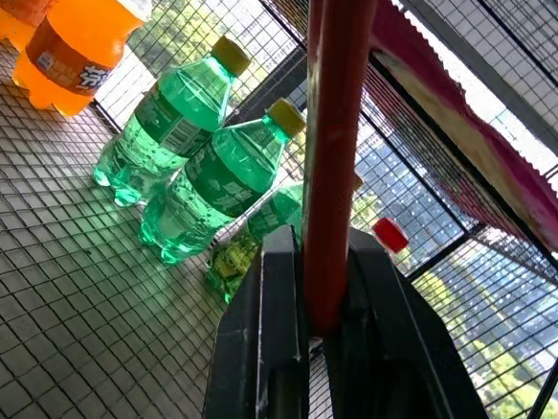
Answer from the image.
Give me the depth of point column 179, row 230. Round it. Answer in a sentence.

The z-distance from the camera to point column 179, row 230 is 28 cm.

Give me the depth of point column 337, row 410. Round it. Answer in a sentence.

The z-distance from the camera to point column 337, row 410 is 7 cm.

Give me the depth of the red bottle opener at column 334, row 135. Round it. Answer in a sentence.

The z-distance from the camera to the red bottle opener at column 334, row 135 is 6 cm.

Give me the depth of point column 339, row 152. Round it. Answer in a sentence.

The z-distance from the camera to point column 339, row 152 is 6 cm.

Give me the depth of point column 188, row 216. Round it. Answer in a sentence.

The z-distance from the camera to point column 188, row 216 is 28 cm.

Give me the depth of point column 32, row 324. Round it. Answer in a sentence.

The z-distance from the camera to point column 32, row 324 is 17 cm.

